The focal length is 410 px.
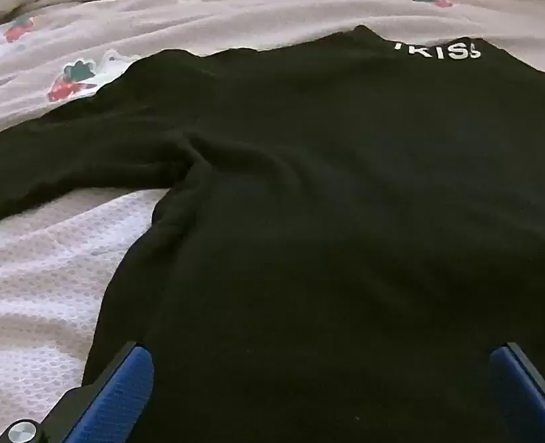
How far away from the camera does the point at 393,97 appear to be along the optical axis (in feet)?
0.99

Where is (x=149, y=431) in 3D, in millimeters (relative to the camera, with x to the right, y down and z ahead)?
(-51, 82, 143)

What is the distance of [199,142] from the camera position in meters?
0.27

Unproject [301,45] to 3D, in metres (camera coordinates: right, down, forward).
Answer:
(0.024, -0.167, 0.365)

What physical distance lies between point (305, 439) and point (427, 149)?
197 mm

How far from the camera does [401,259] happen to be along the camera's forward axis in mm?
193

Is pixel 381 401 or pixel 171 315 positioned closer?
pixel 381 401

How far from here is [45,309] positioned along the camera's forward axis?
0.601 feet

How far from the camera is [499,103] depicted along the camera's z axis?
0.30 metres

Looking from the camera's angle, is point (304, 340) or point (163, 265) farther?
point (163, 265)

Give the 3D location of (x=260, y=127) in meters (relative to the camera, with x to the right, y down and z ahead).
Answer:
(-0.009, -0.065, 0.281)

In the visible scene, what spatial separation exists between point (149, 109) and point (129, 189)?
0.268ft

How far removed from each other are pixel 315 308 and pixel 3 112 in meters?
0.37

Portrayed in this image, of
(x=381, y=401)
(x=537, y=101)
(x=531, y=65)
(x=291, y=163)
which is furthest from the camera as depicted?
(x=531, y=65)

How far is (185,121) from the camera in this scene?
0.940ft

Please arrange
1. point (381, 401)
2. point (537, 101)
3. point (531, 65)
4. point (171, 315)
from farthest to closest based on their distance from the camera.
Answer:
point (531, 65) > point (537, 101) > point (171, 315) > point (381, 401)

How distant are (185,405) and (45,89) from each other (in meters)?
0.36

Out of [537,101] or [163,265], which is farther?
[537,101]

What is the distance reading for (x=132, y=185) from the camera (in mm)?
255

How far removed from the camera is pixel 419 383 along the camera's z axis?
15.3 centimetres

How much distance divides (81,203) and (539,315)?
27.1 centimetres

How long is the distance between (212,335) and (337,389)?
0.06 metres

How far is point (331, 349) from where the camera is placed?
16.6 cm
